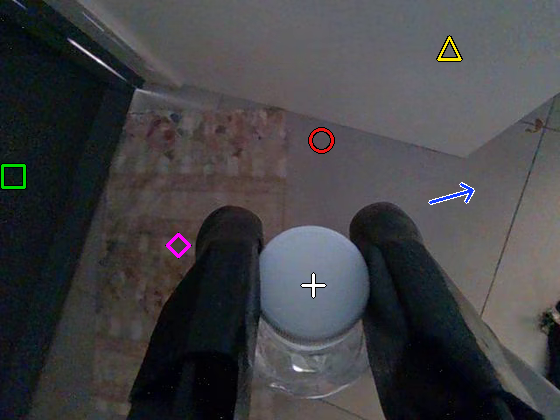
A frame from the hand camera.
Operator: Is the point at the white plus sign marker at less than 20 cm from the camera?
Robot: Yes.
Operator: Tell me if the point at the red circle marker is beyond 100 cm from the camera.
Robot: No.
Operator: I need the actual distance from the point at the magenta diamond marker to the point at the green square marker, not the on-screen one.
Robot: 29.6 cm.
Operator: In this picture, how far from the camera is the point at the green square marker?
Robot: 56.6 cm.
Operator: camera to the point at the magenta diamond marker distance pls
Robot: 71.6 cm.
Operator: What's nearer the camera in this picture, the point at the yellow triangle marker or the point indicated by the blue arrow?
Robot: The point at the yellow triangle marker.
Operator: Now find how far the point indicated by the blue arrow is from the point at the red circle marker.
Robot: 27.9 cm.
